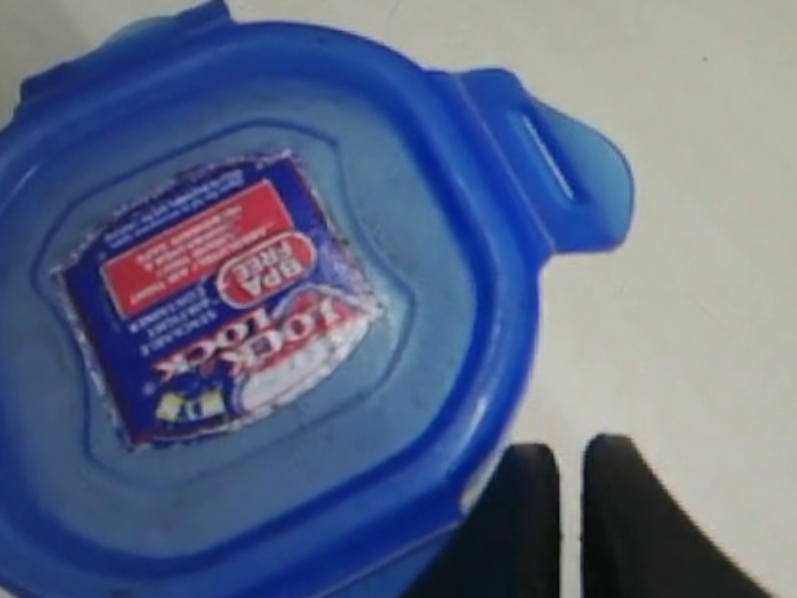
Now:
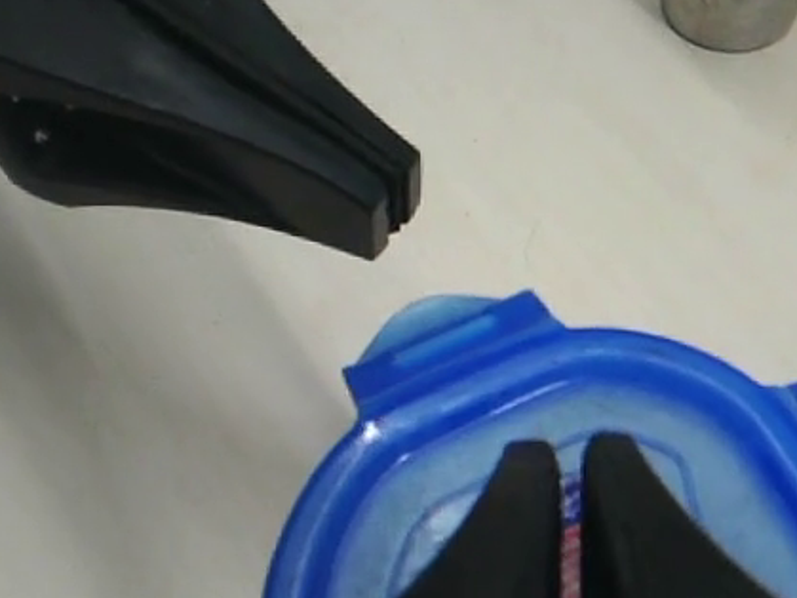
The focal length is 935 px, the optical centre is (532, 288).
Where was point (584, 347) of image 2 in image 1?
[250, 39]
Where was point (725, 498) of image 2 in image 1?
[375, 178]
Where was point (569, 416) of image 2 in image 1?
[231, 106]
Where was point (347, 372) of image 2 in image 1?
[24, 83]
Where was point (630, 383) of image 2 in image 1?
[294, 74]
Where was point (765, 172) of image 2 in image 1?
out of view
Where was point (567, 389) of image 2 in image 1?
[232, 82]
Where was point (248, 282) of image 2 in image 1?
hidden
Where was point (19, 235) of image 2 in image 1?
out of view
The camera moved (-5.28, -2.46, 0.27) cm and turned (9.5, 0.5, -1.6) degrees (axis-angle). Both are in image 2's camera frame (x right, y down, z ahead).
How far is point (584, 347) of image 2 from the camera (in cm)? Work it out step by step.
Same point in image 1: (250, 39)
Lens distortion: small
Without the rotation = (250, 39) rotated by (-9.5, -0.5, 1.6) degrees = (254, 191)
Disparity in x = 254 - 584 = -330 px
Pixels from centre = 254 - 532 = -278 px
Depth = (focal length · move right - pixels from centre · move ahead) / disparity = (935 · (-5.28) - (-278) · 0.27) / (-330) = (-4936.8 - (-75.06)) / (-330) = -4861.74 / (-330) = 14.7 cm
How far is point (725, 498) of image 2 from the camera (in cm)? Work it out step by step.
Same point in image 1: (375, 178)
Lens distortion: small
Without the rotation = (375, 178) rotated by (-9.5, -0.5, 1.6) degrees = (369, 329)
Disparity in x = 369 - 725 = -356 px
Pixels from centre = 369 - 532 = -163 px
Depth = (focal length · move right - pixels from centre · move ahead) / disparity = (935 · (-5.28) - (-163) · 0.27) / (-356) = (-4936.8 - (-44.01)) / (-356) = -4892.79 / (-356) = 13.7 cm
